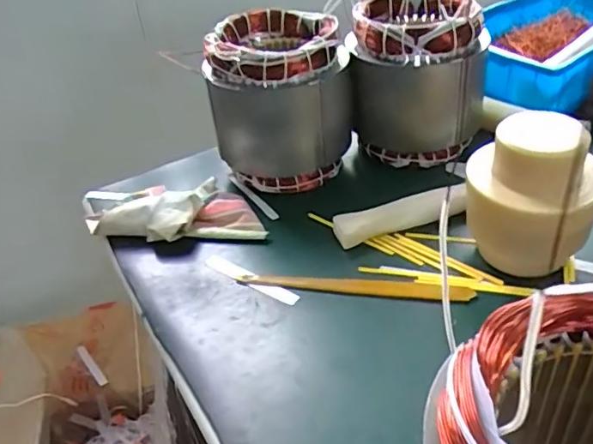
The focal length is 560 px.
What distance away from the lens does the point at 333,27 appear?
1.878 feet

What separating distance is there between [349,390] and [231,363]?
97 millimetres

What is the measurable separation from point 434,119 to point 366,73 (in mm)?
122

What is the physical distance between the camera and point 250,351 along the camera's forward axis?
45.5 cm

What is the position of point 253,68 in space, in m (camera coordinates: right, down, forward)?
(-0.040, -0.145, 0.532)

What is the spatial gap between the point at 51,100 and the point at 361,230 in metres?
0.601

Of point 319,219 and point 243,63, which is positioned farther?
point 319,219

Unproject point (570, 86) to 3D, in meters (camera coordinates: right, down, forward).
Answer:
(0.341, -0.169, 0.687)

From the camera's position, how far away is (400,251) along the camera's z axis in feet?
1.763

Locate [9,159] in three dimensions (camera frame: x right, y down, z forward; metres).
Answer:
(-0.533, -0.116, 1.074)

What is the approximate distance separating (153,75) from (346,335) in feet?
1.928

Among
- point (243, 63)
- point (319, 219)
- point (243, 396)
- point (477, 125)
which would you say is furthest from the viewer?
point (477, 125)

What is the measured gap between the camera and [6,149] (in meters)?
1.052

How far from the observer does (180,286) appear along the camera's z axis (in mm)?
521

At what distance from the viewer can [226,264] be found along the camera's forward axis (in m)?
0.537

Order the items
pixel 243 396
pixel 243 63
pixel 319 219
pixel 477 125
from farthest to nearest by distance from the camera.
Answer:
1. pixel 477 125
2. pixel 319 219
3. pixel 243 63
4. pixel 243 396

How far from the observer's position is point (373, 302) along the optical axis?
488 millimetres

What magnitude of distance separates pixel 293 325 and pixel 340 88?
25.8 centimetres

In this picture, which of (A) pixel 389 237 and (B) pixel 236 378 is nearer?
(B) pixel 236 378

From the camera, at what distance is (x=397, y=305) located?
479 mm

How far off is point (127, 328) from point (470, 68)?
730 millimetres

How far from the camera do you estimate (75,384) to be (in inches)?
37.27

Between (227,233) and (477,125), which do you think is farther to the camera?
(477,125)
